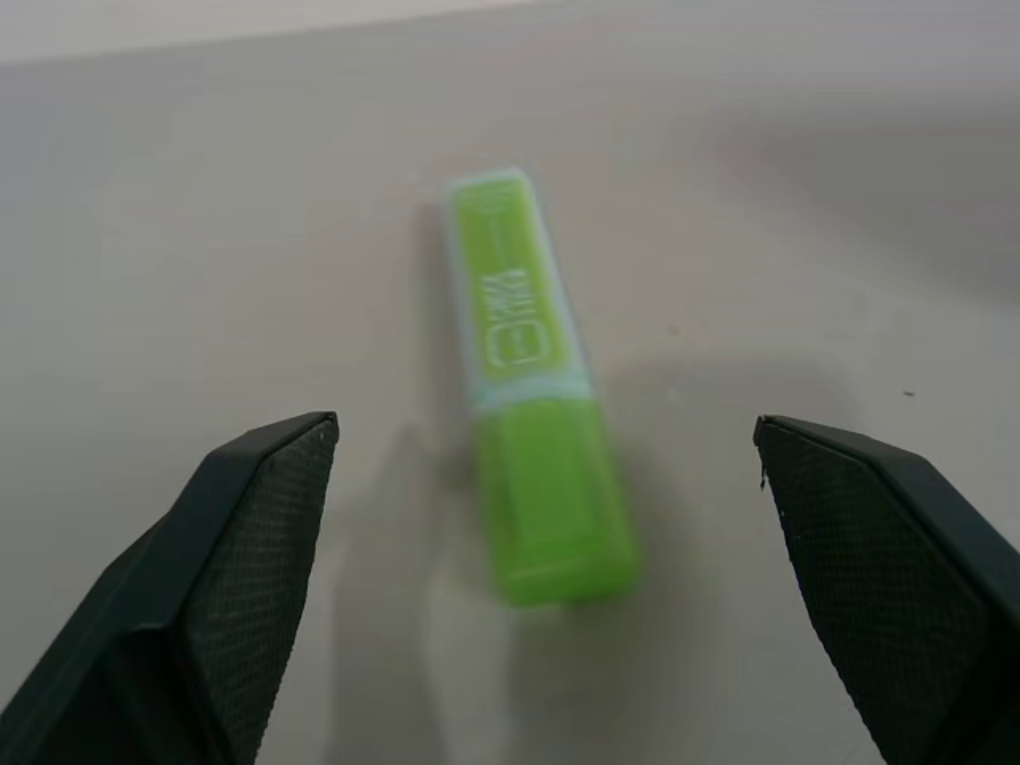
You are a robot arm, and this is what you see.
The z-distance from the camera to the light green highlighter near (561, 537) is 11 centimetres.
